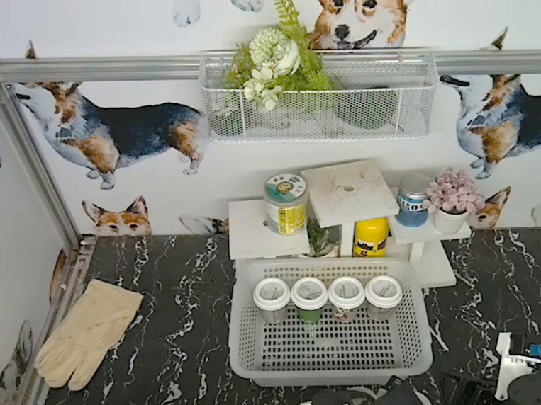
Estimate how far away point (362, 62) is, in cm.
92.4
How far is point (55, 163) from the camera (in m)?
1.11
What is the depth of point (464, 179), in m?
0.96
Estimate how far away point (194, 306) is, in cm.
111.6
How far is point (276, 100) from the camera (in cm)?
82.6
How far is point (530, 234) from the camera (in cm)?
125.9
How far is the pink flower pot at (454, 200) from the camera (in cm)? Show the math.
Edge pixels: (434, 219), (473, 180)
Physical span ≈ 9.6 cm
Span in the image = sqrt((473 - 434)^2 + (219 - 180)^2) = 55 px
Focal length ≈ 530 px
Distance = focal length * physical span / span in the image = 530 * 9.6 / 55 = 92.5 cm
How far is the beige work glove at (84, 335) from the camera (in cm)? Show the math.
Edge pixels: (47, 384), (121, 286)
Physical span ≈ 24.4 cm
Span in the image = sqrt((121 - 47)^2 + (384 - 286)^2) = 123 px
Distance = focal length * physical span / span in the image = 530 * 24.4 / 123 = 105.1 cm
